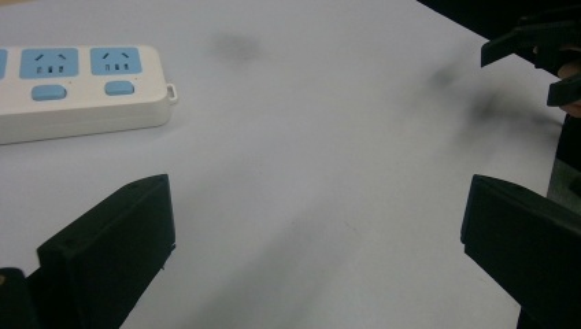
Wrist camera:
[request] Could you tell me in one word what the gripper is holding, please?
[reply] Nothing
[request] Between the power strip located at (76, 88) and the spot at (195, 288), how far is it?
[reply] 16.0cm
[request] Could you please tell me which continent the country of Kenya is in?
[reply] Kenya is in Africa.
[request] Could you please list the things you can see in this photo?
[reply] A white power strip with blue sockets, a pale tabletop, dark gripper fingers and another dark object at the upper right are in view.
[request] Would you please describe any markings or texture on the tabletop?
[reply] The pale tabletop looks mostly plain, with some blurry grey shadowy patches.
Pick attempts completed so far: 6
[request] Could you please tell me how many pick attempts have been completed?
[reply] So far, 6 pick attempts have been completed.
